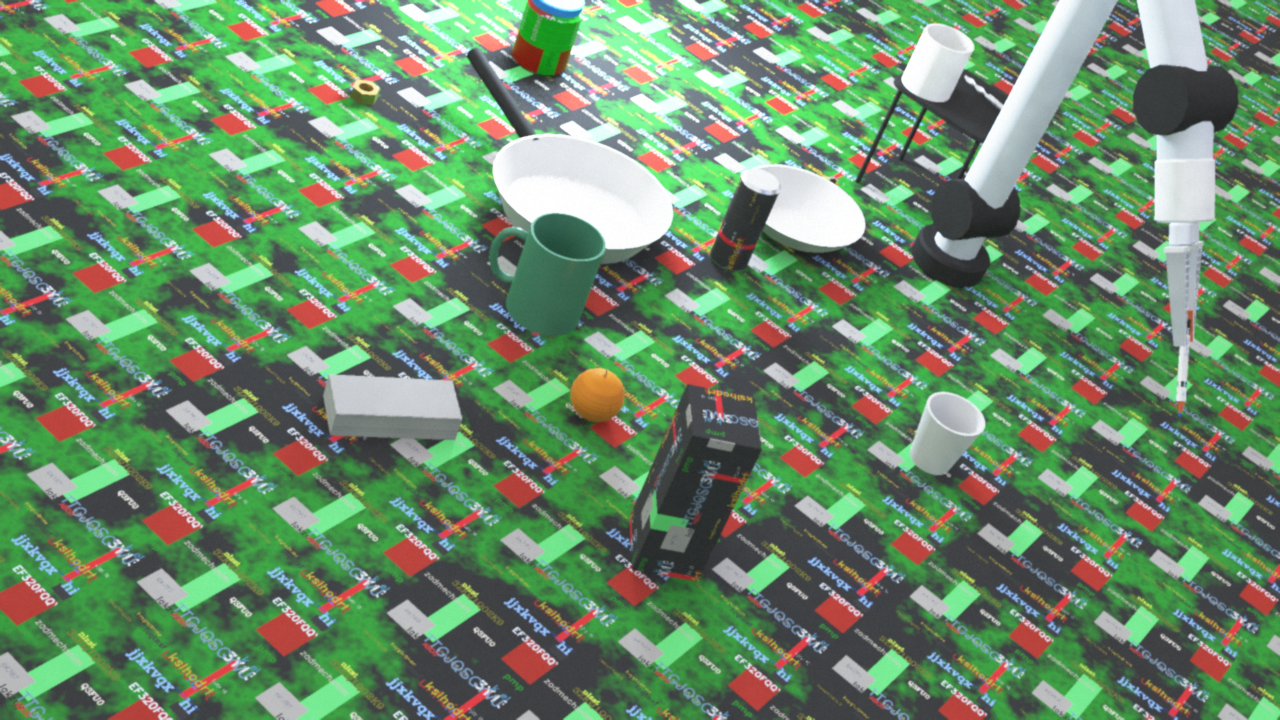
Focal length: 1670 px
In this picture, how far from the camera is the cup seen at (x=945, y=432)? Roughly 6.4 feet
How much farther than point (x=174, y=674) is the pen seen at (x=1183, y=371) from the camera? Roughly 1.8 feet
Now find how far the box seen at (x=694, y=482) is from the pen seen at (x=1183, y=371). Roughly 2.4 feet
